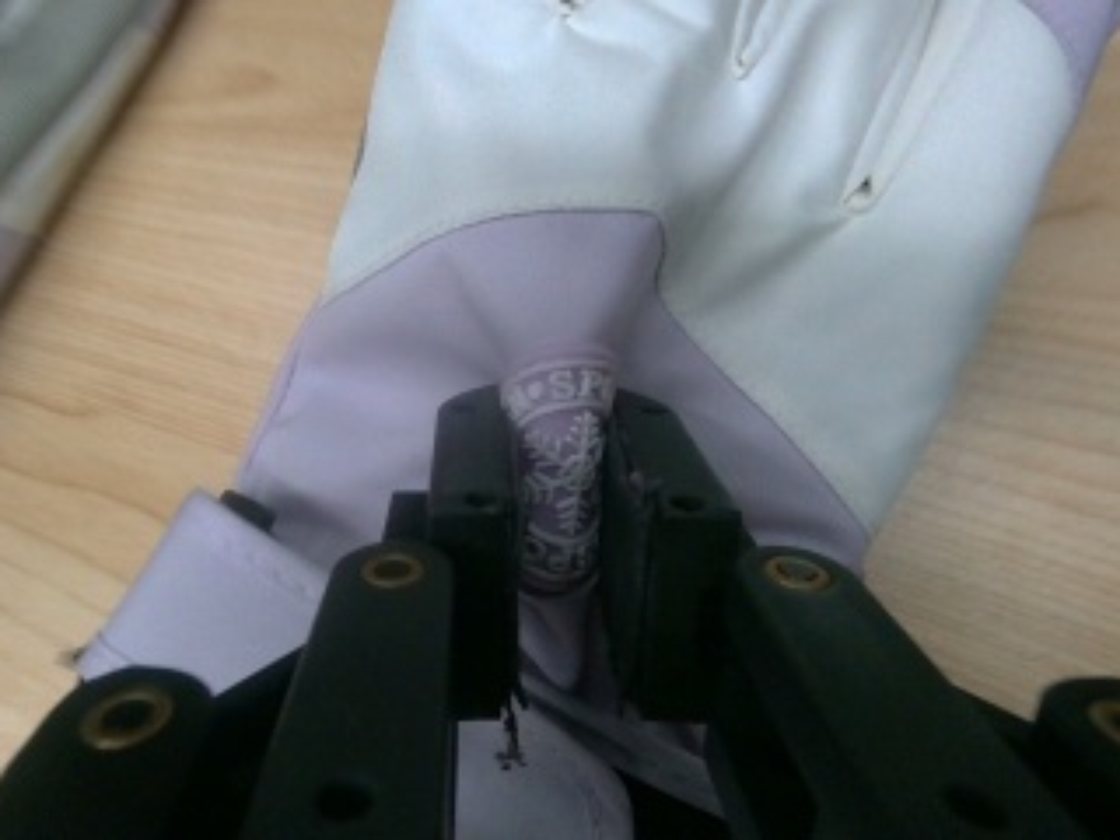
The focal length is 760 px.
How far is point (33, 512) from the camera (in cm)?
16.2
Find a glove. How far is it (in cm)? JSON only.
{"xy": [694, 197], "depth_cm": 10.8}
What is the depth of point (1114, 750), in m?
0.051
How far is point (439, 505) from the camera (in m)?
0.076
